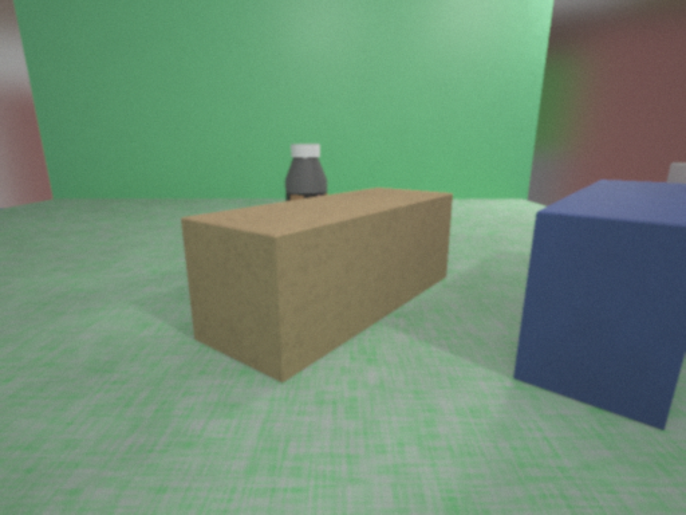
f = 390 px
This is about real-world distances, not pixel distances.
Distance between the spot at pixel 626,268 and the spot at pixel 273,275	15.3 cm
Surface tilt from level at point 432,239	90 deg
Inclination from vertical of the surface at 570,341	0 deg
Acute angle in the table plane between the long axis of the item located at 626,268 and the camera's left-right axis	51 deg
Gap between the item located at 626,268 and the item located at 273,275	9.3 cm
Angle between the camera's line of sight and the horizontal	16 deg
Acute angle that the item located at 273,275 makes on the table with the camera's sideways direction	53 deg
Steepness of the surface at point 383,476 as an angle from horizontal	0 deg
